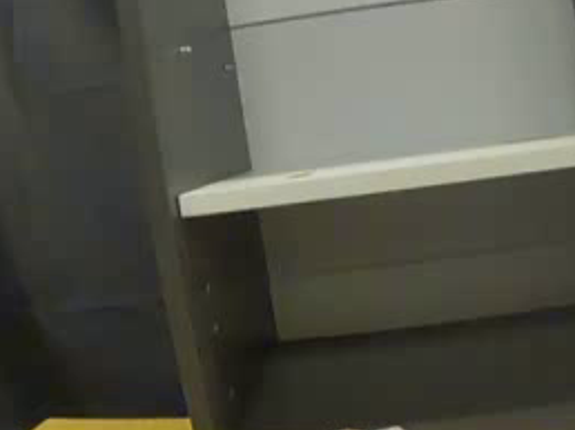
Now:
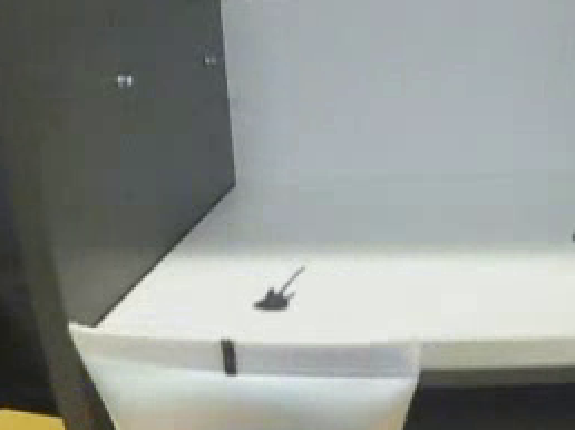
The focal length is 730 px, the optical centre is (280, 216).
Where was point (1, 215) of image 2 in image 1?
[41, 248]
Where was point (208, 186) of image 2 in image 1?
[235, 155]
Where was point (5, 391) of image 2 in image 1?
[43, 410]
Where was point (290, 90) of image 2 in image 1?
[289, 91]
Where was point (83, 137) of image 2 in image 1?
[165, 77]
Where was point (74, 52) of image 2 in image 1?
[157, 25]
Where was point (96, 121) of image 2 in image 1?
[170, 72]
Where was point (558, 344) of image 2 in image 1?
[490, 164]
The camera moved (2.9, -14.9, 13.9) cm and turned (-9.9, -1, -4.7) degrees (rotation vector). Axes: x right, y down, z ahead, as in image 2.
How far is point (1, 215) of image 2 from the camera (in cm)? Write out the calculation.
In image 1: (41, 248)
Lens distortion: too large to triangulate
Depth ≈ 88.7 cm
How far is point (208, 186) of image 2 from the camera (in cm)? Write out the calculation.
In image 1: (235, 155)
Lens distortion: too large to triangulate
Depth ≈ 48.1 cm
